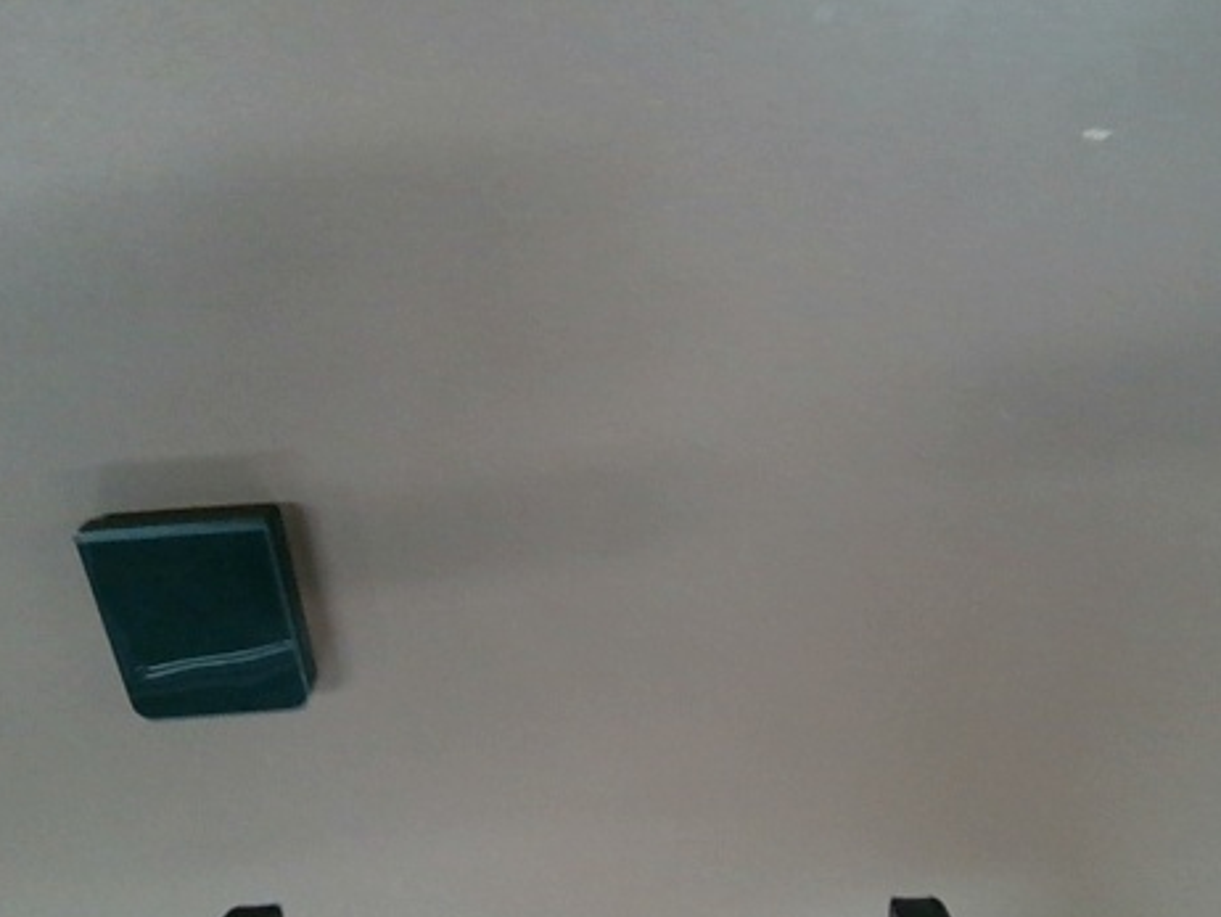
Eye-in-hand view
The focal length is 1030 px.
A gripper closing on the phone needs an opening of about 73 millimetres.
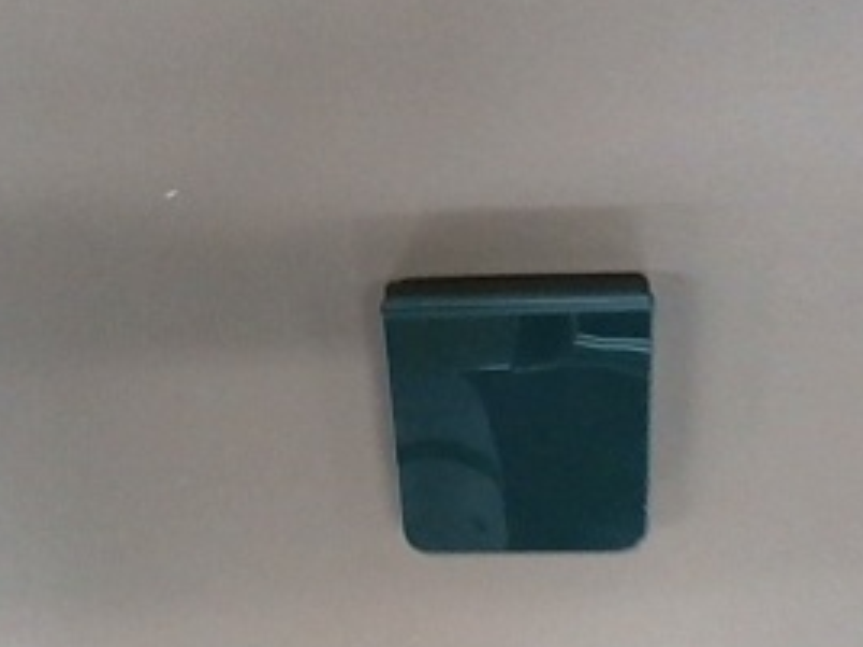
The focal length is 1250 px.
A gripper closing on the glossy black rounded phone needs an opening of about 69 millimetres.
